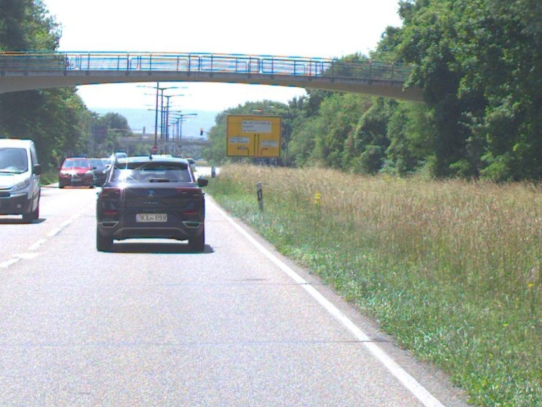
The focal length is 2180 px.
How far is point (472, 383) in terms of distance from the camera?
577 inches

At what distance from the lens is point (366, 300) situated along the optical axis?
74.9 ft

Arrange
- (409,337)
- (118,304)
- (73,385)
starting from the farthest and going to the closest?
1. (118,304)
2. (409,337)
3. (73,385)

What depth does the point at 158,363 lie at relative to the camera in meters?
16.2

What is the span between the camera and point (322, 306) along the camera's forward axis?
22078mm

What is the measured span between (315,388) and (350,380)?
481 mm

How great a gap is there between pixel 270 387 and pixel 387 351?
278 cm

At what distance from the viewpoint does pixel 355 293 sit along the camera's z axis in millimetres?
24156

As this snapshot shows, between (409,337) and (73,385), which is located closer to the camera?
(73,385)

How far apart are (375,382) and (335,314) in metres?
6.20

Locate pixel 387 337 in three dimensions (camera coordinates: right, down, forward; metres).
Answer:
(0.99, 1.12, 18.46)

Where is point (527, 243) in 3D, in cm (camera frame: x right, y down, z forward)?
(266, 41, 2273)

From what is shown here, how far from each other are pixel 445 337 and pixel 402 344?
0.54 m

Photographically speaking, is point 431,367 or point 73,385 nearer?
point 73,385

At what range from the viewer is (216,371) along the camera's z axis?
1564 centimetres

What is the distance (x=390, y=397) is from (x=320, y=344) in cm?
375

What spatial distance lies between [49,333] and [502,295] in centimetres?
579

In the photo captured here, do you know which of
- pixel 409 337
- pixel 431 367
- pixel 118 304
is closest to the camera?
pixel 431 367

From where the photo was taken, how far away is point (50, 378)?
15141 millimetres

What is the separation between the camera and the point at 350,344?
58.3 feet

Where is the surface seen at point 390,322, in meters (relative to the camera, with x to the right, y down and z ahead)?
(1.09, 1.07, 19.90)

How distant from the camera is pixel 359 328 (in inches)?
765

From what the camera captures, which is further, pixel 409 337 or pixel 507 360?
pixel 409 337
